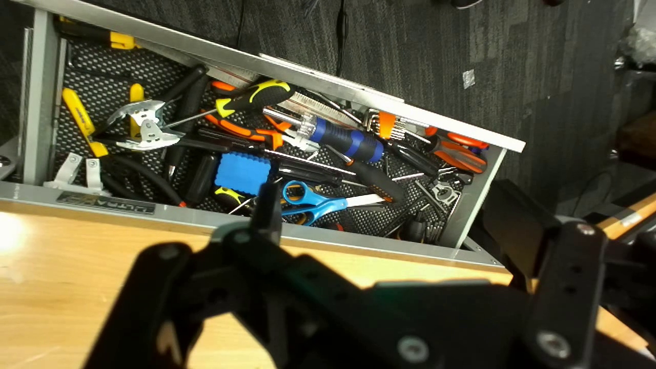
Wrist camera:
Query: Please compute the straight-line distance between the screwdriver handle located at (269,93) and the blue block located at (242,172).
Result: 9.8 centimeters
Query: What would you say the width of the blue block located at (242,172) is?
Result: 5.7 centimeters
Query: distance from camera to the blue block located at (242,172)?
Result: 43.8 centimeters
